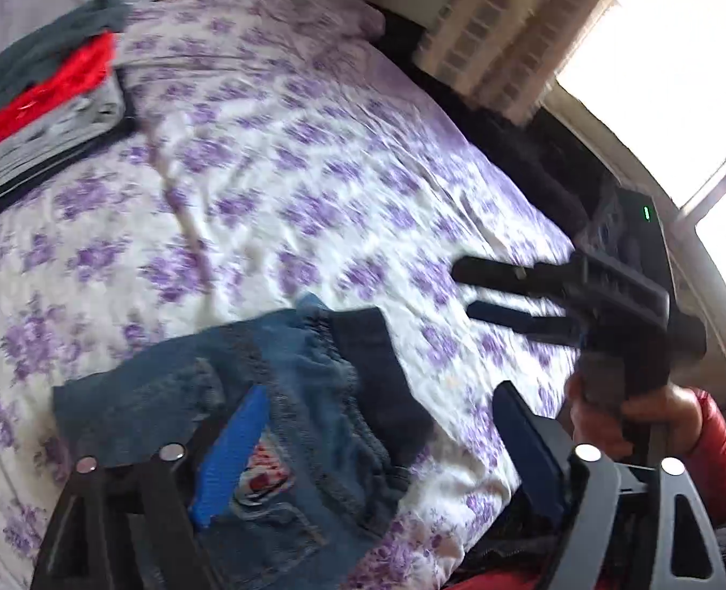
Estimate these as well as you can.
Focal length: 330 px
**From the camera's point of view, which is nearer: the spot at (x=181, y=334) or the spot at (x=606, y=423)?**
That would be the spot at (x=606, y=423).

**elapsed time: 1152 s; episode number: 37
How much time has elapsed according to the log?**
1152 s

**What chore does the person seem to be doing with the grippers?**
Folding clothes

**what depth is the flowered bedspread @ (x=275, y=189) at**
The depth is 34 cm.

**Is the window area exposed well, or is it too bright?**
The window is too bright and looks washed out to white.

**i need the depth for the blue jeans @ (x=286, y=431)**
It's roughly 20 cm from the lens.

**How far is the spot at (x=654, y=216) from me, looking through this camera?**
About 14 cm from the camera.

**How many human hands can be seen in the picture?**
One

